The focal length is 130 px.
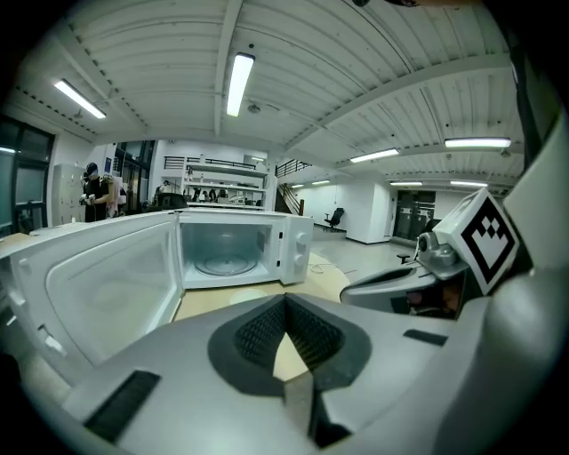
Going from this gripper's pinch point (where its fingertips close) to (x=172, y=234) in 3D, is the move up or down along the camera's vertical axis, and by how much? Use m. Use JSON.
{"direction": "up", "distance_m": 0.034}

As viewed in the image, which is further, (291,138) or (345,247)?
(345,247)

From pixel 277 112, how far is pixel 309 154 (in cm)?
238.7

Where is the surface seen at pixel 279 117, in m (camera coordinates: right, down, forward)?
(-0.083, -2.243, 2.317)

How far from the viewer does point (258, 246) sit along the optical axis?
1.975ft

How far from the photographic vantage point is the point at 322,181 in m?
5.943

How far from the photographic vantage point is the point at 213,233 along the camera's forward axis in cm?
59.9

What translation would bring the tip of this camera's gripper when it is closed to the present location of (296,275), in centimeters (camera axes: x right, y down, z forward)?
(3.9, 12.6, 36.7)

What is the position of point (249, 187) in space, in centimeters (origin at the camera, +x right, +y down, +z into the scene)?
(-83.5, -94.2, 314.9)

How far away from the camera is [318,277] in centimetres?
56.9

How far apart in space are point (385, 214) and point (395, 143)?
10.796 feet

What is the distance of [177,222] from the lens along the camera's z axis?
311 millimetres

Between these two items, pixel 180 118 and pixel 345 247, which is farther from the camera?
pixel 345 247

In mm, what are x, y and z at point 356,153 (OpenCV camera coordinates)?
(2141, -2146, 3357)

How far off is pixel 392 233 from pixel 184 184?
786.1cm

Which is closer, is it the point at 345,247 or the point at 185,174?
the point at 185,174

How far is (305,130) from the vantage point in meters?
2.731

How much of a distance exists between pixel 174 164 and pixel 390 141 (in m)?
7.567

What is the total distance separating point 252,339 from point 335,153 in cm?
459.4

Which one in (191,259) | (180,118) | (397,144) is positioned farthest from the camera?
(397,144)

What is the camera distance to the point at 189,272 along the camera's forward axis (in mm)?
388

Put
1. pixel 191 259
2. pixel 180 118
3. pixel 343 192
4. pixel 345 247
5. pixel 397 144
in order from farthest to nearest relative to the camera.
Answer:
1. pixel 343 192
2. pixel 345 247
3. pixel 397 144
4. pixel 180 118
5. pixel 191 259

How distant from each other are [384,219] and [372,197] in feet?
4.343

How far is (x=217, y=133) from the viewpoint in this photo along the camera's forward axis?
2655 millimetres

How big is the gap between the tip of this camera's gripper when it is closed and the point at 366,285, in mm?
91

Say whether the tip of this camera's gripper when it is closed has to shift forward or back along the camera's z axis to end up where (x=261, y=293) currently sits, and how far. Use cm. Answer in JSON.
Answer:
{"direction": "forward", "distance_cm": 24.4}

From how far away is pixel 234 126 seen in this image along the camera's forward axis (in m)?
2.625
